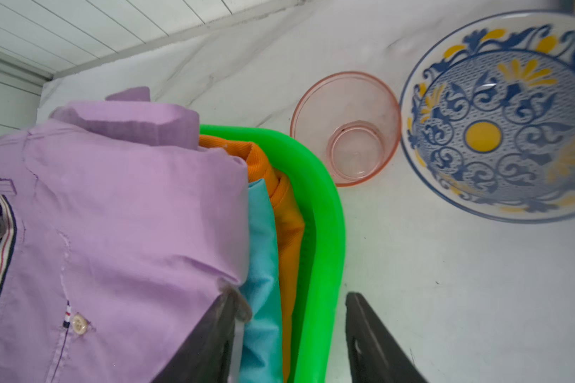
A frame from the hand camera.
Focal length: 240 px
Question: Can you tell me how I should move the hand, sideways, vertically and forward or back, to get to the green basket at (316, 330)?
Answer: right by 1.2 cm, down by 3.6 cm and forward by 1.3 cm

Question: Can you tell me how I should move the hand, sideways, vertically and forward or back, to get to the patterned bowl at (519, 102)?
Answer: right by 15.9 cm, up by 5.4 cm and forward by 10.9 cm

